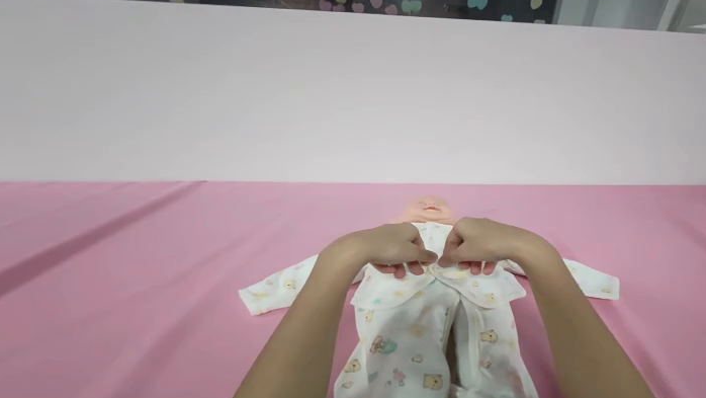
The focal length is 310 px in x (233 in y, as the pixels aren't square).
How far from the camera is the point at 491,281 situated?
0.33 meters

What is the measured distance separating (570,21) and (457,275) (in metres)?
2.23

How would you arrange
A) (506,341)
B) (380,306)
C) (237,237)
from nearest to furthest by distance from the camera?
(506,341) < (380,306) < (237,237)

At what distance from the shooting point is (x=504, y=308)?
309 mm

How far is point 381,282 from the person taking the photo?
354 millimetres

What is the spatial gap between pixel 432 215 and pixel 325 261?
256 millimetres

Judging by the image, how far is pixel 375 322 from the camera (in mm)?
313

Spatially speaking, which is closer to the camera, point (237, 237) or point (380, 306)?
point (380, 306)

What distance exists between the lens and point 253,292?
443mm

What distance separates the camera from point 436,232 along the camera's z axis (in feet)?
1.31

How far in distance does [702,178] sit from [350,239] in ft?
3.18

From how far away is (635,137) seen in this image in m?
0.62

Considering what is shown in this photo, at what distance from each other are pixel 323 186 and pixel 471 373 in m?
0.69

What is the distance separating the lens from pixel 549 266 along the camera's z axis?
0.691 ft

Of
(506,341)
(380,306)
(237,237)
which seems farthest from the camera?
(237,237)

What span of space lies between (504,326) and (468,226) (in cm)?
14.4

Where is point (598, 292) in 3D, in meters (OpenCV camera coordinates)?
(0.334, 0.170, 0.351)

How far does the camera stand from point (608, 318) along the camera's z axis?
12.38 inches

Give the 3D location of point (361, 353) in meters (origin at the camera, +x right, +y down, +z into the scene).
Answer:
(0.008, 0.212, 0.323)

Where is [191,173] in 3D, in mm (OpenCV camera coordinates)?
(-383, -77, 947)

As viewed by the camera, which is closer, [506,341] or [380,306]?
[506,341]

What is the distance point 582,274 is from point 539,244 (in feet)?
0.88

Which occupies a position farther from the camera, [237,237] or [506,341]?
[237,237]
